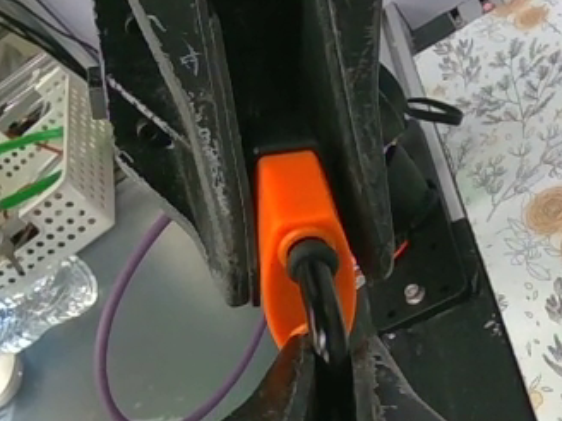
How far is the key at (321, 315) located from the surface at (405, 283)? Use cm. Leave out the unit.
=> 37.6
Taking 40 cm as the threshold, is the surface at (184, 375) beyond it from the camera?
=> Yes.
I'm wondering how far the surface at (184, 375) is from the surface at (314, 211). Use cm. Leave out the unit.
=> 46.2
